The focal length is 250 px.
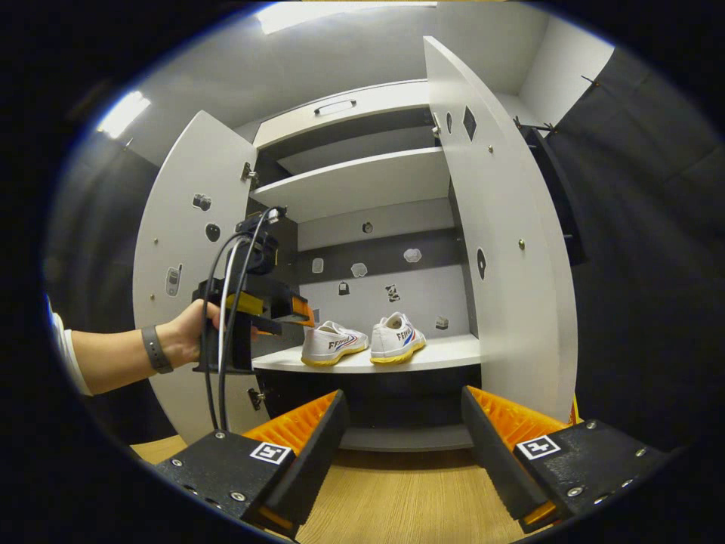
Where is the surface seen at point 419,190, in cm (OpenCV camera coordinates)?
(15.6, -26.5, 64.1)

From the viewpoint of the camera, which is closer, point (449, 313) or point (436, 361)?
point (436, 361)

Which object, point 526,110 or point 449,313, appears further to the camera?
point 526,110

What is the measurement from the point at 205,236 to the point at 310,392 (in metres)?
0.60

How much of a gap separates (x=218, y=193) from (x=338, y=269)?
0.45 m

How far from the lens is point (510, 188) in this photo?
0.14 meters

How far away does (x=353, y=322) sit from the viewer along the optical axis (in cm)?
72.0

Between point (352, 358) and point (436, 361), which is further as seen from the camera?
point (352, 358)

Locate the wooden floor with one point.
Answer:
(399,506)

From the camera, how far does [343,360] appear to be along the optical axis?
1.561 feet

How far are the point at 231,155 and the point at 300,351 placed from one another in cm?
59.9

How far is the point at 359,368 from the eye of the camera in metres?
0.41

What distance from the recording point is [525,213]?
126 mm

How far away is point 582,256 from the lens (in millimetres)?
604

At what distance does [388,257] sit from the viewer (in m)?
0.72

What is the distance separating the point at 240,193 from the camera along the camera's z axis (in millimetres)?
507

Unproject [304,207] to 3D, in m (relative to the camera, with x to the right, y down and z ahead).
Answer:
(-0.178, -0.218, 0.689)

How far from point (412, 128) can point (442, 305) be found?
57.6cm
